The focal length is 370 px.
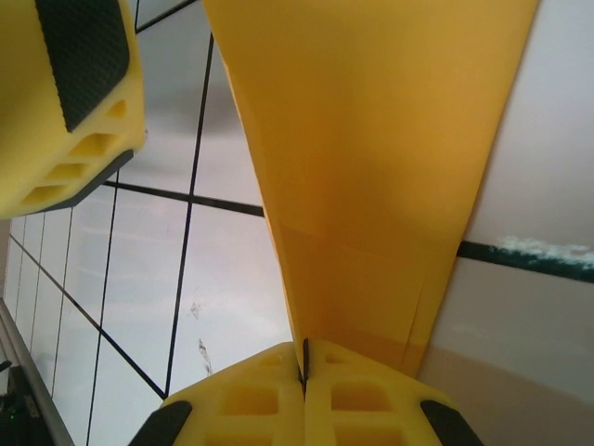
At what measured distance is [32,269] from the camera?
415mm

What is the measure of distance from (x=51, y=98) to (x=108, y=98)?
12 mm

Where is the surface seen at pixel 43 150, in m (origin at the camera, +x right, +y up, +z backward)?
(-0.053, 0.016, -0.076)

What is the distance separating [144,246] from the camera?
0.685 feet

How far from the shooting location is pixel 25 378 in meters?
0.404

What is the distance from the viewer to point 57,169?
87 millimetres

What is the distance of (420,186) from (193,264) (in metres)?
0.115

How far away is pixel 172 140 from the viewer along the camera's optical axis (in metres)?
0.192

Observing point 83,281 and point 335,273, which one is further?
point 83,281

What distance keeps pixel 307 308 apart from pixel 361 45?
76 millimetres

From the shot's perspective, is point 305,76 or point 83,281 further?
point 83,281

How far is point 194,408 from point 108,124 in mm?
60

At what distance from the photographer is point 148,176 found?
0.210 metres

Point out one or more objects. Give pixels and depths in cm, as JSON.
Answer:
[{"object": "paper", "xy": [371, 158], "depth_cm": 10.0}]

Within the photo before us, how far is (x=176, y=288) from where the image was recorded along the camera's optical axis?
0.181 metres

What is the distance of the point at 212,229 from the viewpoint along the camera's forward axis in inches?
6.34

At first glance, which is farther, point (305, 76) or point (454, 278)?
point (305, 76)

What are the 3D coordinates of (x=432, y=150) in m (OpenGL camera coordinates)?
(0.033, 0.019, -0.090)
